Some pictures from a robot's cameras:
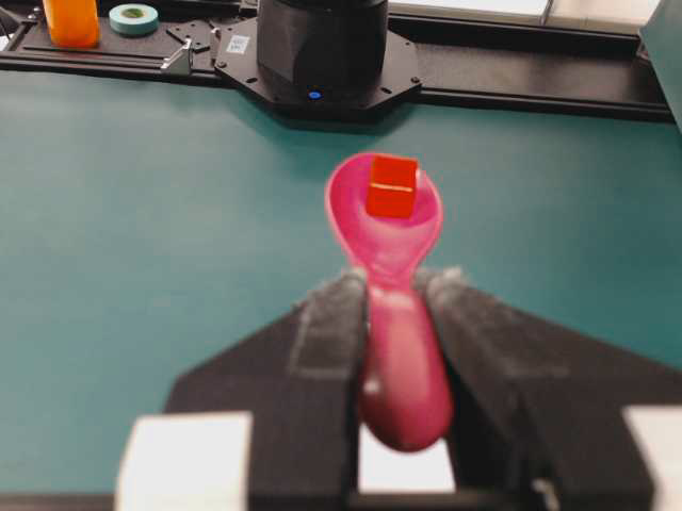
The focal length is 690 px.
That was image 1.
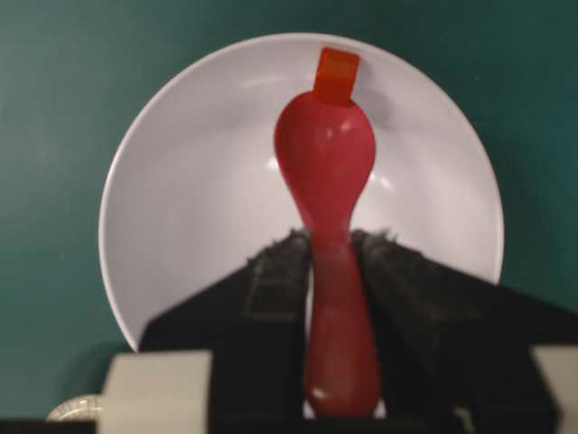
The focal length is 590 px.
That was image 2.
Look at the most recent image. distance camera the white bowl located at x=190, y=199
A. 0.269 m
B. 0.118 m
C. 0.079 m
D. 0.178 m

A

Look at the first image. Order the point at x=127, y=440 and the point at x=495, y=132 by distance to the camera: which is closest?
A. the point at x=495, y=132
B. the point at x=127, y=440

B

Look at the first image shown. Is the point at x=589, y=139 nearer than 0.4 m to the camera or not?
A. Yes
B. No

B

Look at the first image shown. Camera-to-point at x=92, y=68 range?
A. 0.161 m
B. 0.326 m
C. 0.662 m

C

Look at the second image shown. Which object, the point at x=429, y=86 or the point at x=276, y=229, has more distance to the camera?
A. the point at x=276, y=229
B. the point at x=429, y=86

A

